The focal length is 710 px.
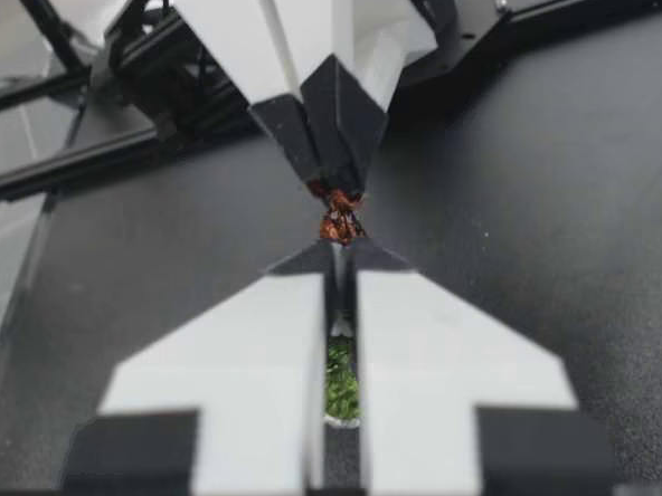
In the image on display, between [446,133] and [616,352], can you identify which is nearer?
[616,352]

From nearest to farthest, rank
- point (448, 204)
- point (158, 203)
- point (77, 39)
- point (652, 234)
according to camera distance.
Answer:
1. point (652, 234)
2. point (448, 204)
3. point (158, 203)
4. point (77, 39)

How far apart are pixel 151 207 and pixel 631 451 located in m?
0.389

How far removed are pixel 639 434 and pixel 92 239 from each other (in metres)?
0.413

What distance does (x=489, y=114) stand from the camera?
1.676 ft

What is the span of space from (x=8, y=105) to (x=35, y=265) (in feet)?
0.915

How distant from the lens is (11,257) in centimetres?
58.0

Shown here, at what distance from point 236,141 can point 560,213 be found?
0.276m

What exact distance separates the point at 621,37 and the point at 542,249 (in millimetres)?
210

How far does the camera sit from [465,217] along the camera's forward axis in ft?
1.478

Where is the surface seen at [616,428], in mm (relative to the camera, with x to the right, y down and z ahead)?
(134, 85, 331)

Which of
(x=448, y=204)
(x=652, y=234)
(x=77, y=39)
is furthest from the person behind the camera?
(x=77, y=39)

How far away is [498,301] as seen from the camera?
0.400 m

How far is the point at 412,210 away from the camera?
47.0 centimetres

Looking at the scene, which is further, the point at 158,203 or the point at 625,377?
the point at 158,203

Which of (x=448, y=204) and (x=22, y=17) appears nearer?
(x=448, y=204)

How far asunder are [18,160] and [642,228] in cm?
55.2

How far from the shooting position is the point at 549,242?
0.416 meters

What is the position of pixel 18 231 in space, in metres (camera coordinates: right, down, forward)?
(-0.263, -0.014, 0.602)

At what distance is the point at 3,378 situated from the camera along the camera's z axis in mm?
482

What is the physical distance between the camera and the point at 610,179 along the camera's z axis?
0.435 metres

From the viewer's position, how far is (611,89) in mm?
489

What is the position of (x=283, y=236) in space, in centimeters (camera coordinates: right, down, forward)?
(-3.3, -0.8, 49.2)
